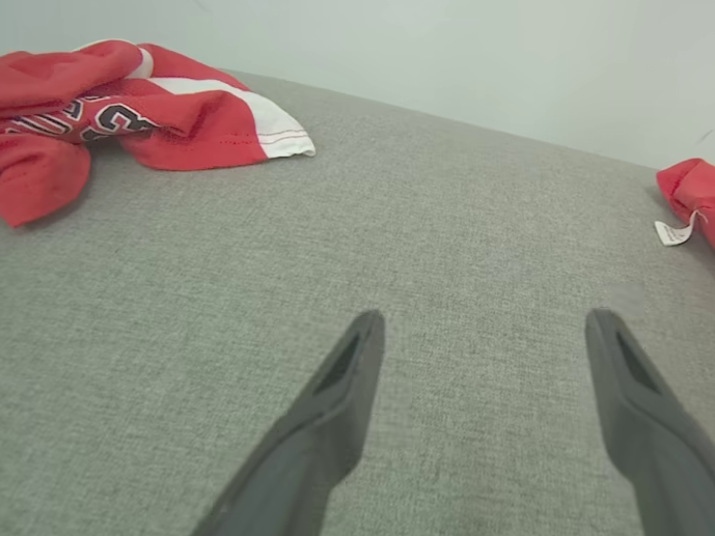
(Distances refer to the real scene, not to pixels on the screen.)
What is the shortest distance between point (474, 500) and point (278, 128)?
0.793ft

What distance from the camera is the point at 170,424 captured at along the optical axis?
0.179 metres

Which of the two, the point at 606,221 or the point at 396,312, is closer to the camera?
the point at 396,312

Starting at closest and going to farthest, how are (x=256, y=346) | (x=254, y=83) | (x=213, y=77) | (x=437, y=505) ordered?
(x=437, y=505) < (x=256, y=346) < (x=213, y=77) < (x=254, y=83)

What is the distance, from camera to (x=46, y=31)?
2.216ft

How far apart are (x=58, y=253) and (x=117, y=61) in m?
0.140

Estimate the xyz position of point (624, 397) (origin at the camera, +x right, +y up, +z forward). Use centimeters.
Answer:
(4.2, -2.1, 7.2)

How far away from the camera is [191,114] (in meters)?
0.303

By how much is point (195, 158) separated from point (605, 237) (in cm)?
23.2

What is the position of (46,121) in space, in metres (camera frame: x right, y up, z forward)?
(-0.144, 0.069, 0.282)

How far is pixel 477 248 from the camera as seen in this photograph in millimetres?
256

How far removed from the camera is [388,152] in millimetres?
342

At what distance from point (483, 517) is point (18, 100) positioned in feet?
0.897

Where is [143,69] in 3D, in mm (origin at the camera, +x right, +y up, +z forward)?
(-129, 123, 363)

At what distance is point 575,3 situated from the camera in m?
0.505

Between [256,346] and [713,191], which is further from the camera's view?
[713,191]

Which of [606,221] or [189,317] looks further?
[606,221]

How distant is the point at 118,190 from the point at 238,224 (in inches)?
2.64

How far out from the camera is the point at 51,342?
20.5 centimetres

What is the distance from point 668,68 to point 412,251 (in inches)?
17.86

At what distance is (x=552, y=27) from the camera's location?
1.713ft

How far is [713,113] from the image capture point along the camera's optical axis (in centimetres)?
51.1

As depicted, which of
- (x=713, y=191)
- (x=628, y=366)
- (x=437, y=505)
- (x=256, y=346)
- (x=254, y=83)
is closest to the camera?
(x=628, y=366)
